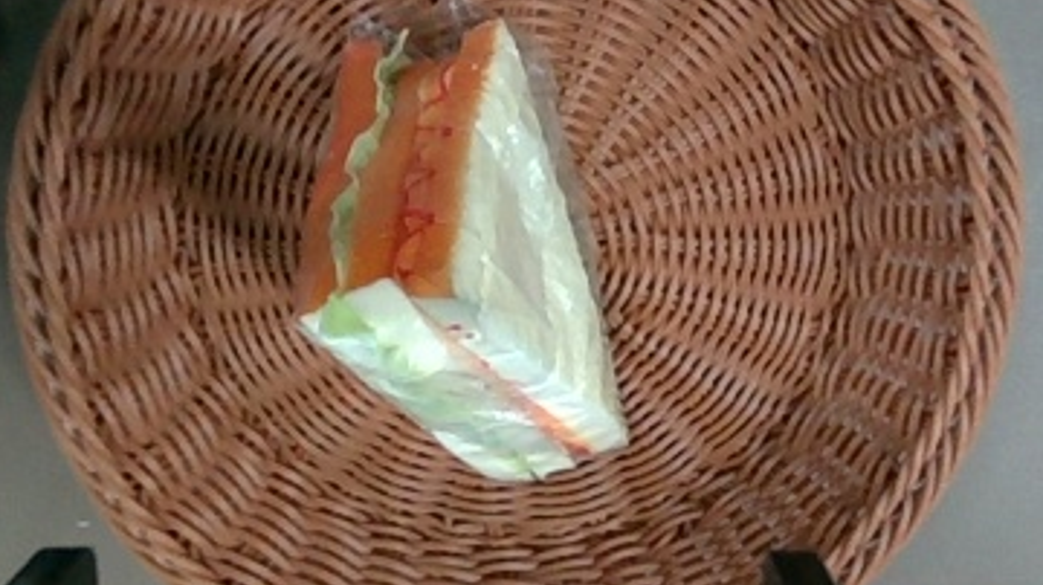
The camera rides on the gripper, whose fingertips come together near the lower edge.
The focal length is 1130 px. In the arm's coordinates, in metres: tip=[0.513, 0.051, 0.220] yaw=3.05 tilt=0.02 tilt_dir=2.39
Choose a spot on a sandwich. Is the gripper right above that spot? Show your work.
Sandwich: pixel (459, 253)
Going straight down, the gripper lands at: (460, 357)
Offset right in the image ≈ 0.001 m
Offset up in the image ≈ 0.027 m
Image right, in the arm's axes = (cos(yaw), sin(yaw)) = (cos(3.05), sin(3.05)) = (-0.996, 0.091)
Image up, in the arm's axes = (-sin(yaw), cos(yaw)) = (-0.091, -0.996)
Move = offset right × image right + offset up × image up = 0.001 × (-0.996, 0.091) + 0.027 × (-0.091, -0.996) = (-0.003, -0.027) m
Goal = tip + move = (0.513, 0.051) + (-0.003, -0.027) = (0.510, 0.024) m
Length of the move = √((-0.003)² + (-0.027)²) = 0.027 m
Lined up (within 0.02 m)? 0.027 ≥ 0.02, so no
